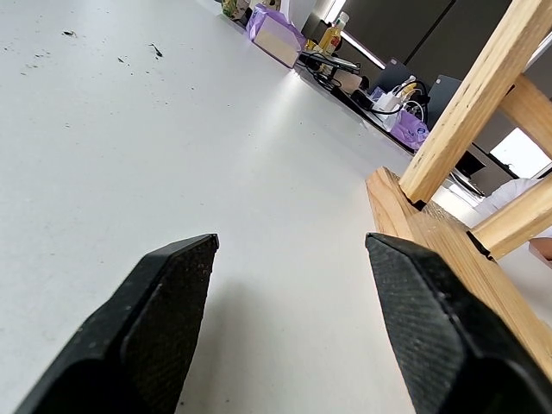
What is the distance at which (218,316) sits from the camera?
8.7 centimetres

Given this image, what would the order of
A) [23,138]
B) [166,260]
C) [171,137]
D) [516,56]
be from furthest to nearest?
[516,56] → [171,137] → [23,138] → [166,260]

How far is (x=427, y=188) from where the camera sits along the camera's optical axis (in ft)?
0.769

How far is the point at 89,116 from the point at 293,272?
0.386 feet

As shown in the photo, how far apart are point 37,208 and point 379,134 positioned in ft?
2.146

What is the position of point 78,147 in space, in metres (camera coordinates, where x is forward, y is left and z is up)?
(0.105, 0.083, 0.031)

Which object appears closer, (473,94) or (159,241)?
(159,241)

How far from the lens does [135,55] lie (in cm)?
18.3

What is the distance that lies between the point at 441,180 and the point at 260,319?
0.698 feet

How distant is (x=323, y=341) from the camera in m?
0.104

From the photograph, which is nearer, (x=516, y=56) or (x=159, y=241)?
(x=159, y=241)

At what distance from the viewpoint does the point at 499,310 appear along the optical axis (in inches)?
6.69

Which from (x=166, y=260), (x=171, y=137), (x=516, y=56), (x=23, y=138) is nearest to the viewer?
(x=166, y=260)

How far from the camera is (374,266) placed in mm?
96

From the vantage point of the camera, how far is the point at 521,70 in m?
0.180

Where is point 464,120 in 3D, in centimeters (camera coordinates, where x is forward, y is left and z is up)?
(20.1, -13.6, 7.9)

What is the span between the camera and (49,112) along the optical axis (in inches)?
4.26

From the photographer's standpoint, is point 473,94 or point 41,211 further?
point 473,94

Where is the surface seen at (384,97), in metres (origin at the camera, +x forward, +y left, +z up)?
(0.933, -0.349, 0.451)

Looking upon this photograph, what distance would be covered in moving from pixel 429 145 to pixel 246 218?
0.186m

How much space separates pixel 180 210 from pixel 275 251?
0.152 ft

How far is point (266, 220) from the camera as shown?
138 millimetres

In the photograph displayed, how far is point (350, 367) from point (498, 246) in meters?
0.242
